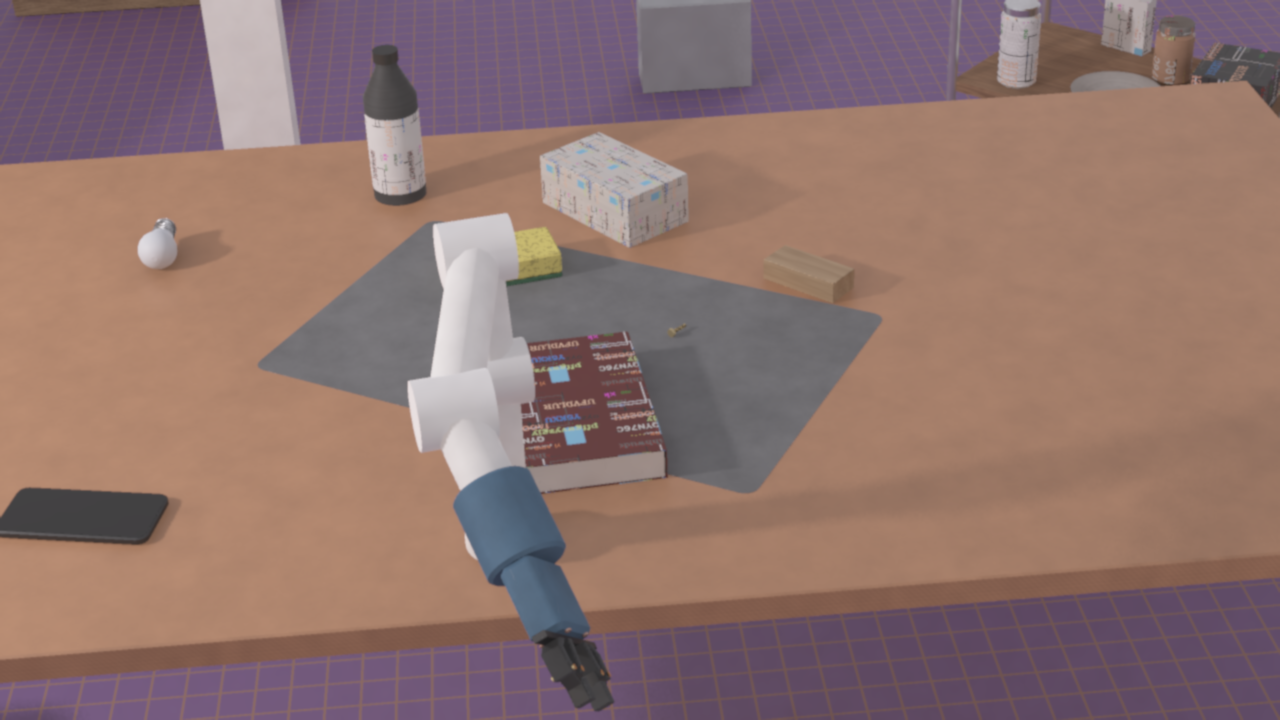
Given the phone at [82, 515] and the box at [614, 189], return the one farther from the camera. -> box
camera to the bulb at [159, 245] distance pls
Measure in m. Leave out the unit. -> 2.19
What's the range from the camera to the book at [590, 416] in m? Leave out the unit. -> 1.87
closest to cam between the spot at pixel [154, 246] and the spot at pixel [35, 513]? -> spot at pixel [35, 513]
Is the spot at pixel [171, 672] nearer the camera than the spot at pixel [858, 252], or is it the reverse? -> spot at pixel [858, 252]
